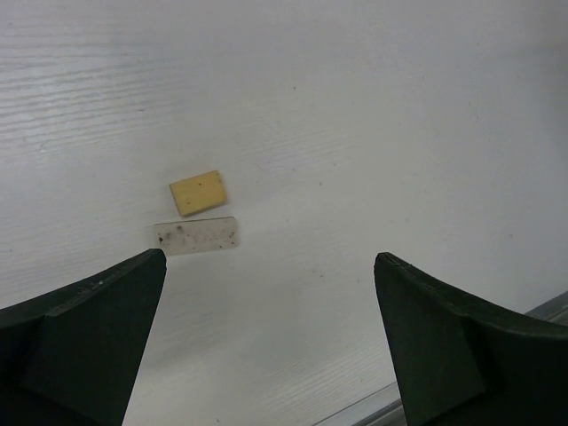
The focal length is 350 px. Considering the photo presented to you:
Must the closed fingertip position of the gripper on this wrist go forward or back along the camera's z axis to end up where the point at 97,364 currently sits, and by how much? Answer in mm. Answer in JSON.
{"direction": "back", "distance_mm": 53}

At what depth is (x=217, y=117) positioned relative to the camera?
23.7 centimetres

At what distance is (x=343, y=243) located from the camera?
28.3cm

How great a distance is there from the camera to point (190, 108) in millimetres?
230

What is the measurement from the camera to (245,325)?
0.841ft

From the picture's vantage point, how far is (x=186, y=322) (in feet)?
0.786

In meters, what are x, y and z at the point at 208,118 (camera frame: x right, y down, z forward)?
(-0.049, -0.068, 0.235)

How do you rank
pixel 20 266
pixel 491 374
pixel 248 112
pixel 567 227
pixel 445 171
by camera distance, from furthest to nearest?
pixel 567 227 > pixel 445 171 > pixel 248 112 > pixel 20 266 > pixel 491 374

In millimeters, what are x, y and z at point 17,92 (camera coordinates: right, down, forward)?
(-148, -71, 193)

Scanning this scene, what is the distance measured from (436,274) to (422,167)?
0.102 meters

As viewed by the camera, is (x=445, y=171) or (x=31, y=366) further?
(x=445, y=171)

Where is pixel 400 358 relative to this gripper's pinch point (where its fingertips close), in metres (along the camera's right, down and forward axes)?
(0.046, 0.031, -0.033)

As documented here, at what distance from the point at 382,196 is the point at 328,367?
0.494 ft

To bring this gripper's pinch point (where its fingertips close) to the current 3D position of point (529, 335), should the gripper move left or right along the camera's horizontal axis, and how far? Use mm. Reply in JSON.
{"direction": "right", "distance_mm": 48}

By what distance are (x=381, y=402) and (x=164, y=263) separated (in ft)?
0.853

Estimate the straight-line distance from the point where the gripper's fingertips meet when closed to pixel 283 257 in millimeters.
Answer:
116

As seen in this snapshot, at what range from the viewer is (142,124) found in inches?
8.63

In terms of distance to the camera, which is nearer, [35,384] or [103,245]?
[35,384]

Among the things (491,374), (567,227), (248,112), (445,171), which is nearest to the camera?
(491,374)

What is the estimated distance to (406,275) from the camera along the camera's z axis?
0.370 feet

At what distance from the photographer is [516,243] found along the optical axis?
36.6 centimetres

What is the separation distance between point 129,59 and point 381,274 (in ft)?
0.642

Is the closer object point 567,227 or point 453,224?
point 453,224

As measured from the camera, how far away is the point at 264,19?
9.61 inches

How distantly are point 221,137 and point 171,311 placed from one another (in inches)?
4.87

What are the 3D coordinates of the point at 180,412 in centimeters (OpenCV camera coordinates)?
(-7.1, 13.7, 24.3)

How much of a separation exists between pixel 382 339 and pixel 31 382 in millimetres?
285
